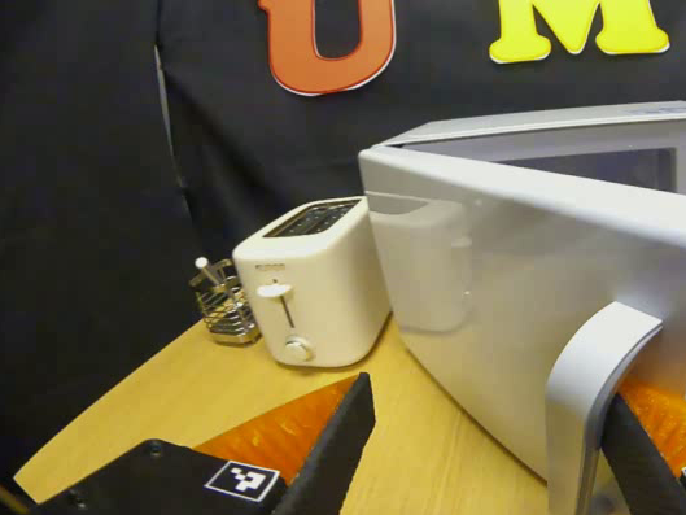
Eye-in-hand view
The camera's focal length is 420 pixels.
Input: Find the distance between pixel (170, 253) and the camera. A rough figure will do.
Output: ~0.85 m
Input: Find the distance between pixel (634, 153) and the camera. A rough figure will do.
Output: ~0.29 m
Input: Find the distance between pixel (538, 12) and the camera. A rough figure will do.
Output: ~0.55 m
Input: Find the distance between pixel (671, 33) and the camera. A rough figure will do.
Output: ~0.45 m
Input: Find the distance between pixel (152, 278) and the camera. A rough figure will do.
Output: ~0.83 m
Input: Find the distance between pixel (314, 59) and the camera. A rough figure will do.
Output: ~0.70 m
